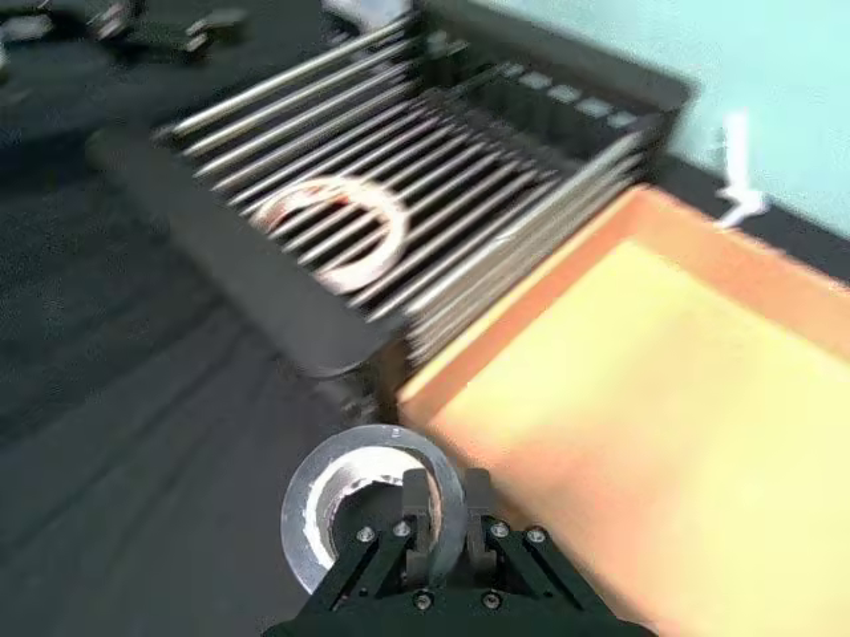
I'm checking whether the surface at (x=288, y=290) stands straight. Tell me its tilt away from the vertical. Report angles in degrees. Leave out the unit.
90
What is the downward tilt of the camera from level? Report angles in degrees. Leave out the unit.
52
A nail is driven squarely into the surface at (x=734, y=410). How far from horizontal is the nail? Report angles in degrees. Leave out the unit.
89
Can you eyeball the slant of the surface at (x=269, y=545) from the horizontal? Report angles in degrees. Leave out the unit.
0
